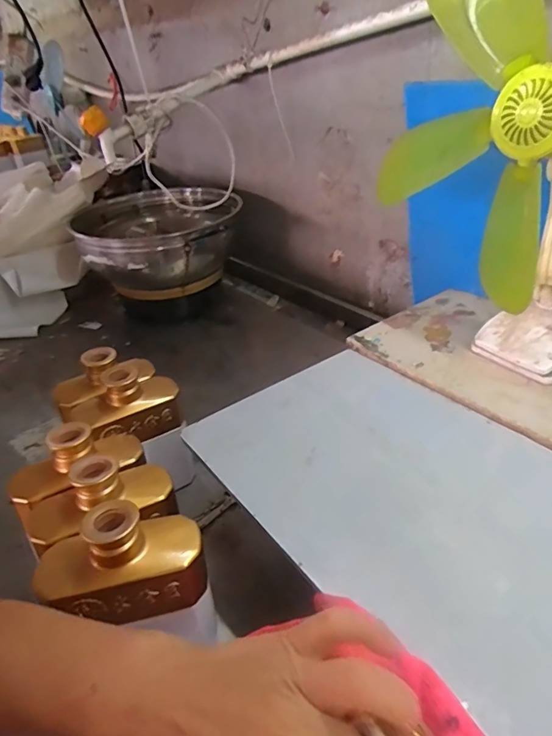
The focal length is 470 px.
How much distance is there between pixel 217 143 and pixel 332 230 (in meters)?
0.350

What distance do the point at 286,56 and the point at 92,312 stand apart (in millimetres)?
573

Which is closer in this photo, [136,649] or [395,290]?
[136,649]

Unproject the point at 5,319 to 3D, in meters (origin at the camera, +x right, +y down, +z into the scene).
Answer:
(-0.509, -0.091, 0.877)

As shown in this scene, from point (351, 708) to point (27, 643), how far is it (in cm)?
17.6

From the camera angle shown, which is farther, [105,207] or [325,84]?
[105,207]

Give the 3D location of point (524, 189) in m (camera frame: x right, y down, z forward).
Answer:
(0.210, -0.151, 0.394)

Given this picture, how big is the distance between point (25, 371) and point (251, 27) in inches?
25.98

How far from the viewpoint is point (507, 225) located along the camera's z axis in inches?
16.31

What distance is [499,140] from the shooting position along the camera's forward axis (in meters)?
0.392

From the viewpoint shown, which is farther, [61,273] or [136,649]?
[61,273]

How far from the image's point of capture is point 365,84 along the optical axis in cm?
63.1

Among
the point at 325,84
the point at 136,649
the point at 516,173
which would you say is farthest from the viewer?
the point at 325,84

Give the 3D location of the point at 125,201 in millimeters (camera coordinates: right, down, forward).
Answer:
(-308, -340, 955)

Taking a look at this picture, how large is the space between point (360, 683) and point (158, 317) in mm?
779

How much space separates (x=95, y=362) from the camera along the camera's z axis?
513 millimetres

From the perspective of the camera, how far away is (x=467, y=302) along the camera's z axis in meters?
0.632

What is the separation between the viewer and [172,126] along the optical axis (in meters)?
0.850

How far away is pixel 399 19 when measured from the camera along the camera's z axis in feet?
1.776

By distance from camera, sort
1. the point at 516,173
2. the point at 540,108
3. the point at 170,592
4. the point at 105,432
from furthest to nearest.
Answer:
the point at 105,432
the point at 516,173
the point at 540,108
the point at 170,592

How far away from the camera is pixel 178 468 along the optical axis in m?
0.554

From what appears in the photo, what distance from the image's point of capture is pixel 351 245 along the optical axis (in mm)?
795

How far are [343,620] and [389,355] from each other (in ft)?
1.164
